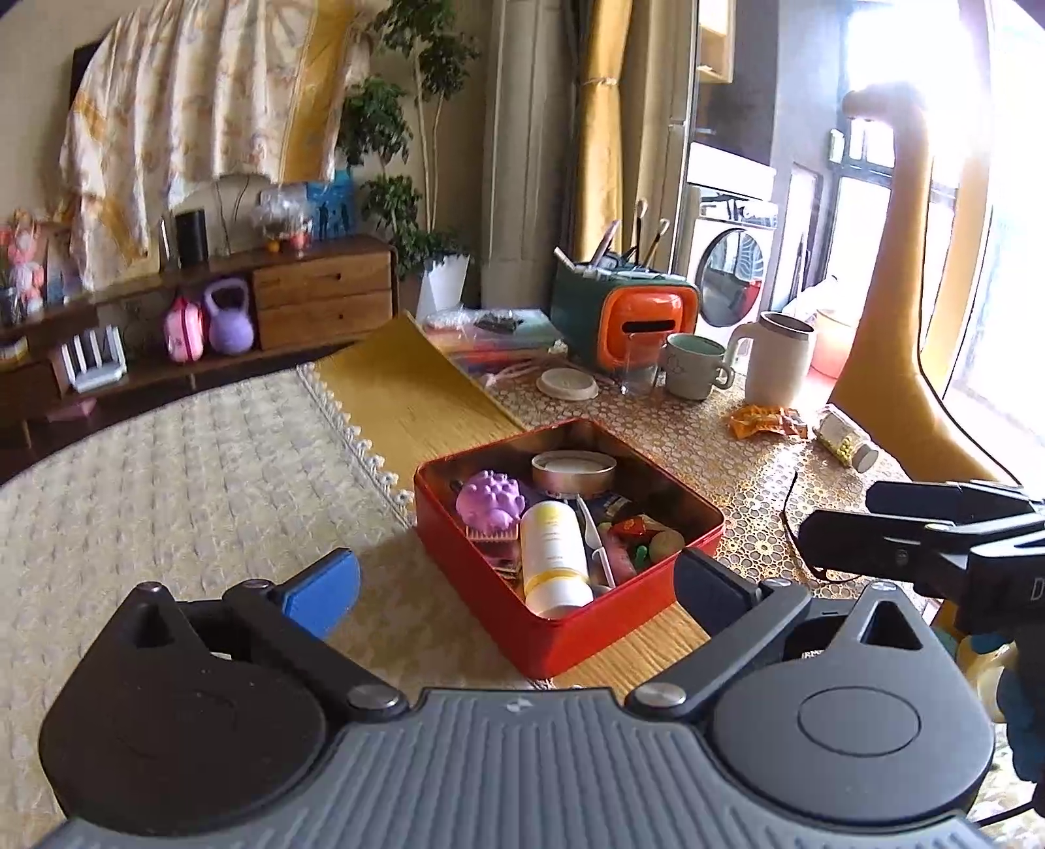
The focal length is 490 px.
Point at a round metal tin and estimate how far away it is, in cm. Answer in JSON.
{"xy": [573, 471], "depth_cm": 42.0}
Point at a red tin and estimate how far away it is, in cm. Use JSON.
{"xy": [562, 627], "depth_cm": 26.1}
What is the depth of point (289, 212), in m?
1.457
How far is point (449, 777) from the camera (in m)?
0.046
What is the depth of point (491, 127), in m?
1.582
